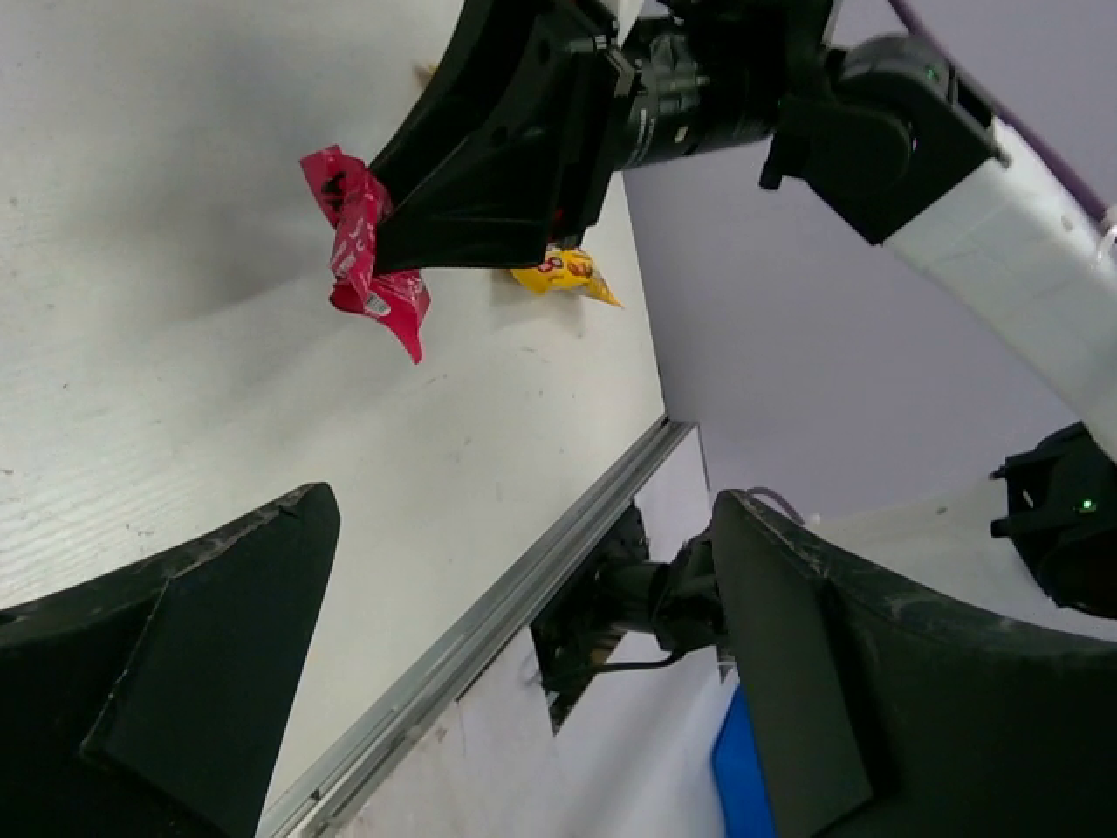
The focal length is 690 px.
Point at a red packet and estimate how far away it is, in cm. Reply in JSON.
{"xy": [355, 201], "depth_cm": 26.8}
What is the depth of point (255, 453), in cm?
33.4
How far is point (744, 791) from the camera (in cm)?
88.8
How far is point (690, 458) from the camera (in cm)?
81.4
